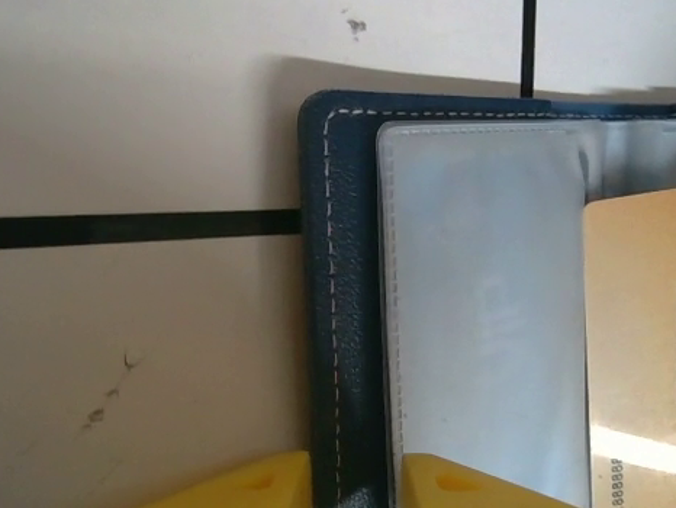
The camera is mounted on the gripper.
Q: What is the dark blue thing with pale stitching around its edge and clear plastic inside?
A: It looks like a wallet or card holder with clear plastic sleeves.
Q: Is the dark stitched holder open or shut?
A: It's open.
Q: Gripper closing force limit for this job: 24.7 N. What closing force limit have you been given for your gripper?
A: 24.7 N
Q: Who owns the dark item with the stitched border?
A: I can't tell from the photo who owns it.
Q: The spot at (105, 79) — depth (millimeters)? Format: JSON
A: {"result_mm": 76}
